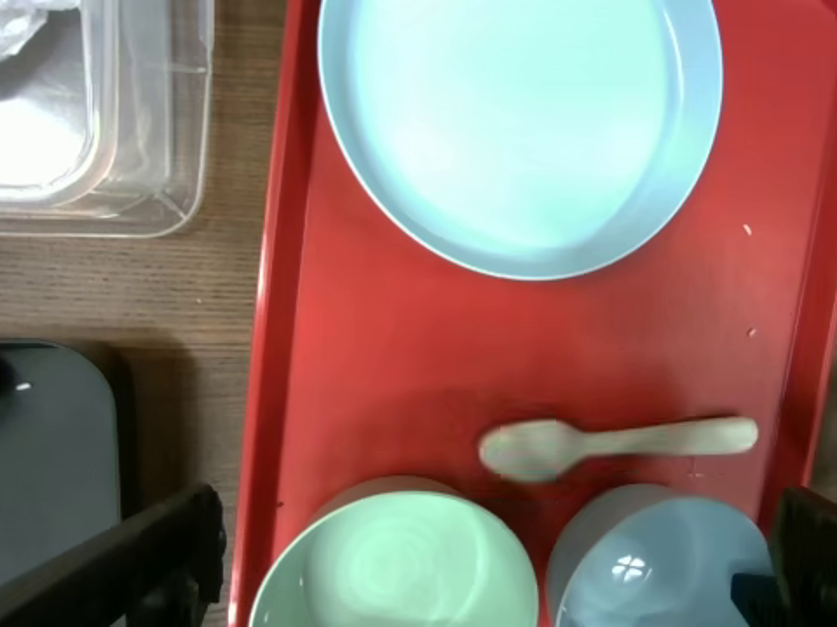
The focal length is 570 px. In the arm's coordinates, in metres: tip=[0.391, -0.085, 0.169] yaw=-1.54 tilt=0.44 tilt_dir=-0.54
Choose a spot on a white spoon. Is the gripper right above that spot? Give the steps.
White spoon: pixel (614, 443)
Where the gripper would land: (406, 353)
Offset right in the image ≈ 0.107 m
Offset up in the image ≈ -0.050 m
Image right, in the arm's axes = (cos(yaw), sin(yaw)) = (cos(-1.54), sin(-1.54)) = (0.031, -1.000)
Image up, in the arm's axes = (-sin(yaw), cos(yaw)) = (1.000, 0.031)
Move = offset right · image right + offset up · image up = 0.107 · (0.031, -1.000) + (-0.050) · (1.000, 0.031) = (-0.047, -0.109) m
New position = tip + move = (0.391, -0.085) + (-0.047, -0.109) = (0.344, -0.194) m
Distance to move = √((-0.047)² + (-0.109)²) = 0.119 m
Lined up (within 0.02 m)? 0.119 ≥ 0.02, so no
